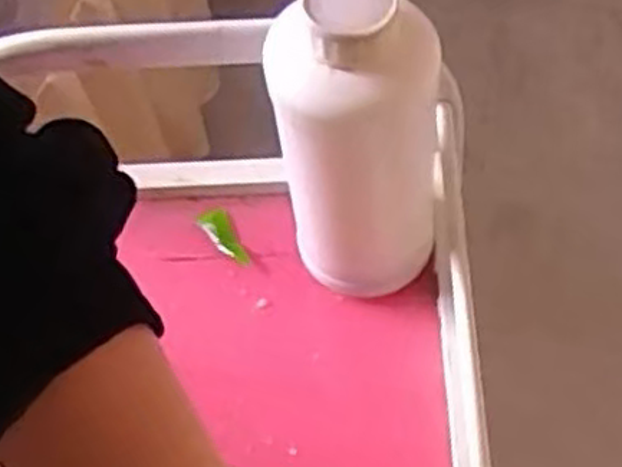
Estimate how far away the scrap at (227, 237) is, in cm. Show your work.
Endpoints: (208, 210), (243, 265)
True size ≈ 4.4 cm
Size in pixels = sqrt((243 - 208)^2 + (265 - 210)^2) = 65 px
Focal length ≈ 960 px
Depth = focal length * true size / size in pixels = 960 * 4.4 / 65 = 65.0 cm
